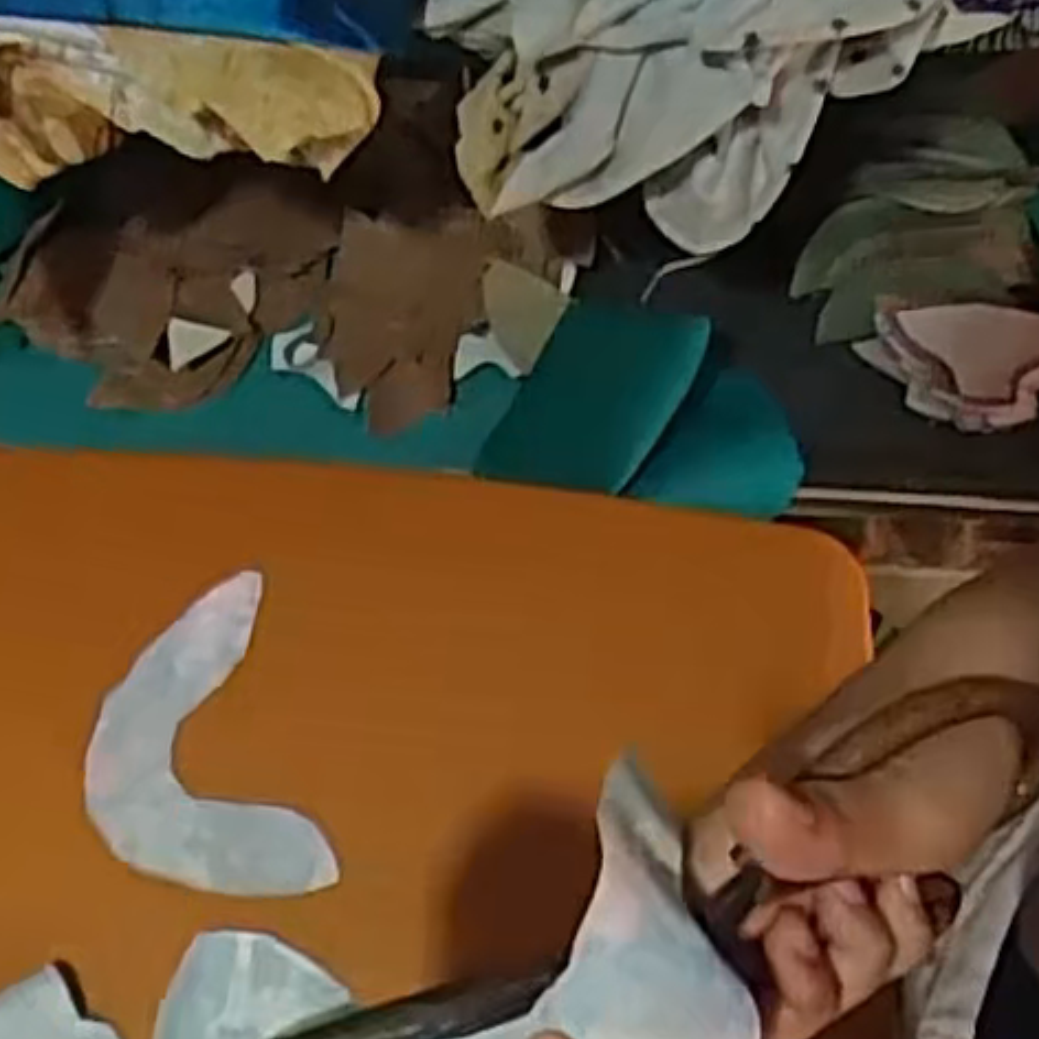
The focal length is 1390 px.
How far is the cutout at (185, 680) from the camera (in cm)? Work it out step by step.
Endpoints: (240, 571), (238, 897)
Physical span ≈ 13.4 cm
Span in pixels = √((240 - 238)² + (897 - 571)²) = 326 px
Depth = focal length × physical span / span in pixels = 1390 × 13.4 / 326 = 57.1 cm
